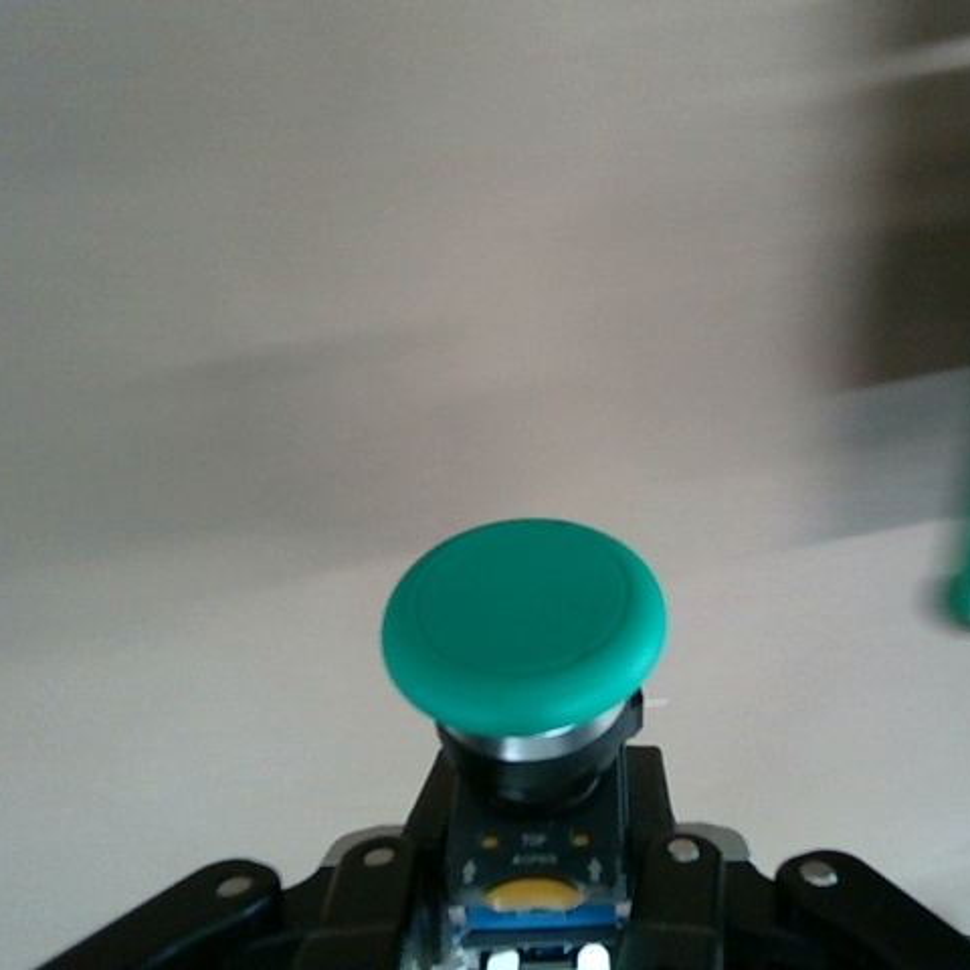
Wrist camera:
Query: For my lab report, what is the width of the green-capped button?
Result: roughly 40 millimeters
